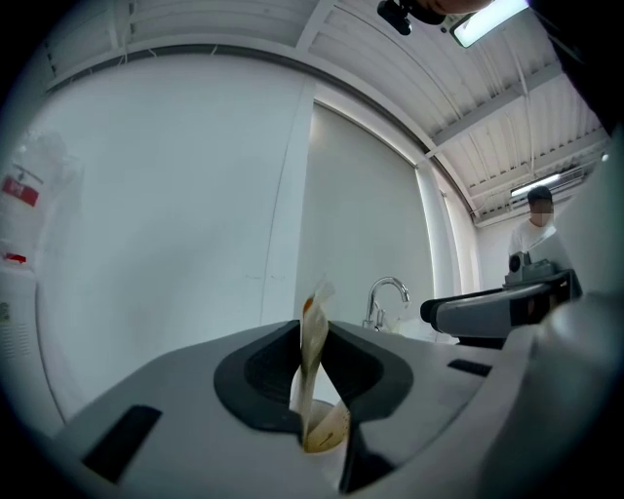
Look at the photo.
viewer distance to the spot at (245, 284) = 387 mm
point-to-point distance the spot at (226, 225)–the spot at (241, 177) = 178 mm
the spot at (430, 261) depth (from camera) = 1282 mm
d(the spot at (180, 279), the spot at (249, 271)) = 194 mm
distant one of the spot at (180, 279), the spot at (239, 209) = the spot at (239, 209)
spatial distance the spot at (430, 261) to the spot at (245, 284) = 1670 mm
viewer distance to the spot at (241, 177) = 440 mm
